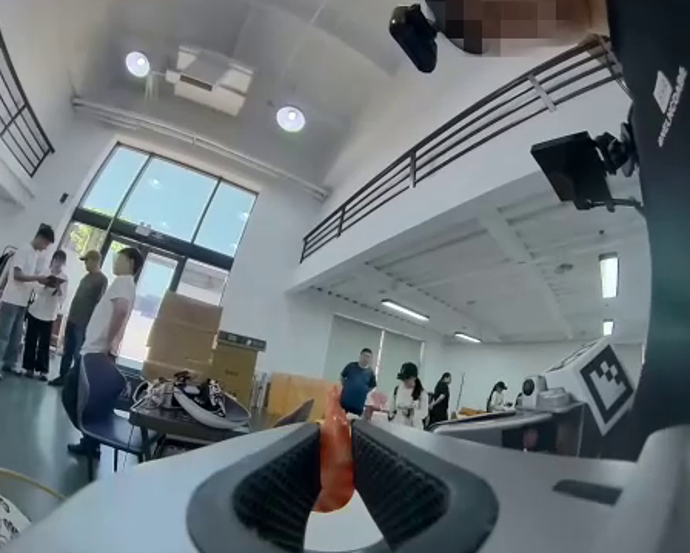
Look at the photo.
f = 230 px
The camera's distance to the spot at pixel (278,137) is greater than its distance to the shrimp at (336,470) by 4.49 m.
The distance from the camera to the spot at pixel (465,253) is 2.61 m.
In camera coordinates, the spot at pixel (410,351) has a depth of 5.87 m.
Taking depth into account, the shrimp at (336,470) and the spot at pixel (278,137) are 5.64 m apart.
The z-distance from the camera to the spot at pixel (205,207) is 4.39 m.
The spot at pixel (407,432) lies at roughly 0.09 m from the camera.
